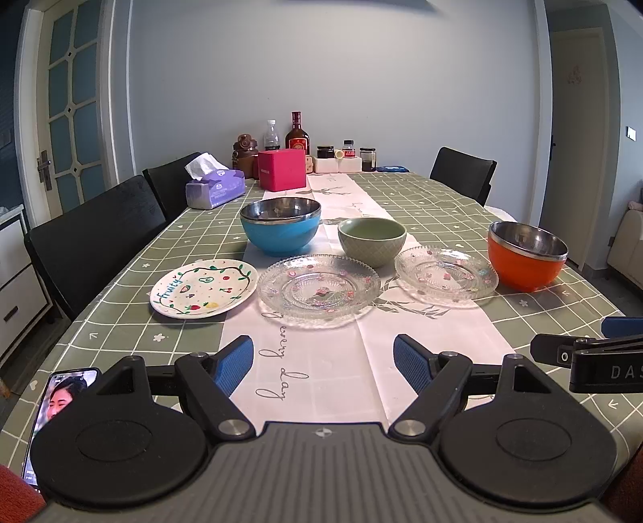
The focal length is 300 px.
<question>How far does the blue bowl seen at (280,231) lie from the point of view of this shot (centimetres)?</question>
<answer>42.4 cm</answer>
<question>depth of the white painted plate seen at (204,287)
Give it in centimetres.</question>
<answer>37.7 cm</answer>
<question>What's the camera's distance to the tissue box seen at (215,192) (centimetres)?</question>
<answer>73.7 cm</answer>
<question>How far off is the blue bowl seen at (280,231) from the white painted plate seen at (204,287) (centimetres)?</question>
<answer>13.2 cm</answer>
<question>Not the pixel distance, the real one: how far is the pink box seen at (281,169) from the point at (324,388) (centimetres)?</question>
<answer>75.3 cm</answer>
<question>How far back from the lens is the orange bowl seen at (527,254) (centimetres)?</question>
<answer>31.3 cm</answer>
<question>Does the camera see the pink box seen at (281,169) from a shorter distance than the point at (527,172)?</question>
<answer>yes</answer>
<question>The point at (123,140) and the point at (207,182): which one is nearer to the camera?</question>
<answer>the point at (207,182)</answer>
